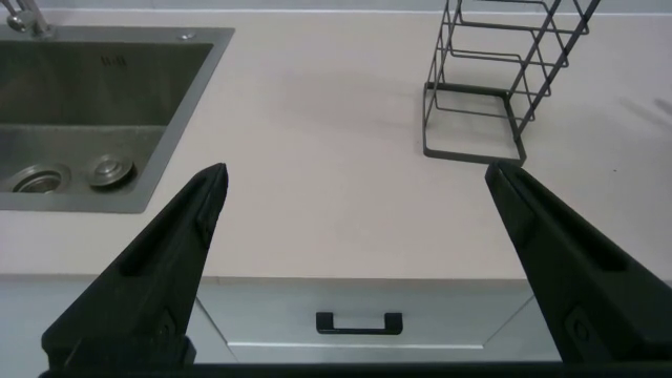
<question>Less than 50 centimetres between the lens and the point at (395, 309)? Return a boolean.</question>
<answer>True</answer>
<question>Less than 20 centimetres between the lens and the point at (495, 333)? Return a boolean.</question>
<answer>False</answer>
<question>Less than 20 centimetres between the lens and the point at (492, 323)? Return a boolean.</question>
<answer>False</answer>
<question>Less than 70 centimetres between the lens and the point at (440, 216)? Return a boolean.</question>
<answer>True</answer>
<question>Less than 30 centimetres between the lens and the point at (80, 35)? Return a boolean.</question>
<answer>False</answer>
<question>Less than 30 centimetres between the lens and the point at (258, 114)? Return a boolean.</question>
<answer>False</answer>
